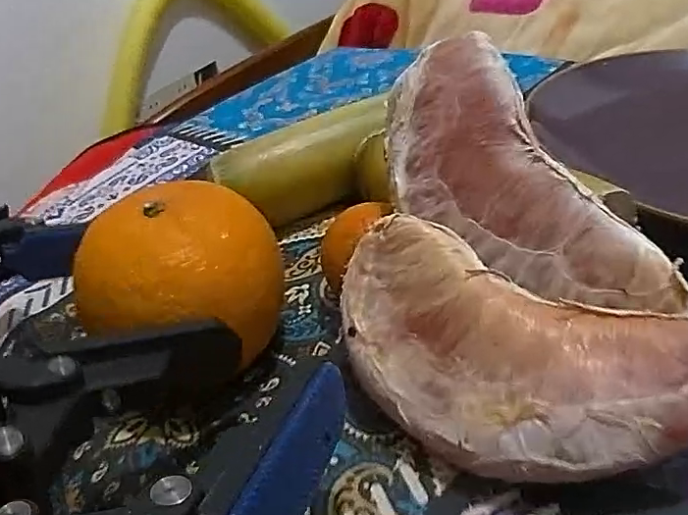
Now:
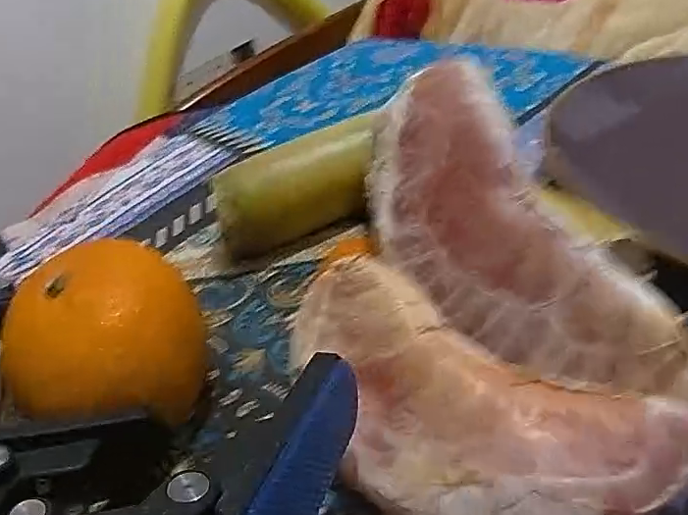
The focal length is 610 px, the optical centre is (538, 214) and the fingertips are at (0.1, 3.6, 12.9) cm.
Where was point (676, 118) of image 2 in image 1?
[650, 104]
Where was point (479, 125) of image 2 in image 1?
[490, 88]
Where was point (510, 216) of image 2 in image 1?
[519, 168]
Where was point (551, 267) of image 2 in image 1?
[557, 214]
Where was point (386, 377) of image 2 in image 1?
[438, 324]
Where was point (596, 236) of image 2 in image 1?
[593, 190]
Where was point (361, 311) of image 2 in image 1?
[408, 265]
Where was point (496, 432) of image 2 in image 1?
[549, 365]
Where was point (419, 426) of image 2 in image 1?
[472, 369]
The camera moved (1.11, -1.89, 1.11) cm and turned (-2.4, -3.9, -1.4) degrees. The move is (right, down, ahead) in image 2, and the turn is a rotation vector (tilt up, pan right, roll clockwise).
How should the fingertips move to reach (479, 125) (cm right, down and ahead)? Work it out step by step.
Match in image 1: (490, 88)
Lens distortion: small
Corrected for the turn = (490, 88) rotated by (2.4, 3.9, 1.4) degrees = (535, 61)
Shift in y = 61 - 125 = -64 px
Pixels from centre = 61 - 214 = -153 px
Depth = (focal length * move down - pixels from centre * move ahead) / shift = (610 * (-1.89) - (-153) * 1.11) / (-64) = (-1152.9 - (-169.83)) / (-64) = -983.07 / (-64) = 15.4 cm
Right of the camera = (x - centre x) * depth / focal length = (479 - 538) * 15.4 / 610 = -1.5 cm
Down from the camera = (y - centre y) * depth / focal length = (125 - 214) * 15.4 / 610 = -2.2 cm
Offset = (right, down, depth) - fingertips = (-1.5, -2.2, 15.4) - (0.1, 3.6, 12.9) = (-1.6, -5.8, 2.5) cm
Between the fingers? no
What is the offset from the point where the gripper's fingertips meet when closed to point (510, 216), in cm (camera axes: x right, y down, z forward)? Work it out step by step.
Match in image 1: (519, 168)
Lens distortion: small
Corrected for the turn = (519, 168) rotated by (2.4, 3.9, 1.4) degrees = (562, 142)
Shift in y = 142 - 216 = -74 px
Pixels from centre = 142 - 214 = -72 px
Depth = (focal length * move down - pixels from centre * move ahead) / shift = (610 * (-1.89) - (-72) * 1.11) / (-74) = (-1152.9 - (-79.92)) / (-74) = -1072.98 / (-74) = 14.5 cm
Right of the camera = (x - centre x) * depth / focal length = (510 - 538) * 14.5 / 610 = -0.7 cm
Down from the camera = (y - centre y) * depth / focal length = (216 - 214) * 14.5 / 610 = 0.0 cm
Offset = (right, down, depth) - fingertips = (-0.7, 0.0, 14.5) - (0.1, 3.6, 12.9) = (-0.8, -3.6, 1.6) cm
Between the fingers? no
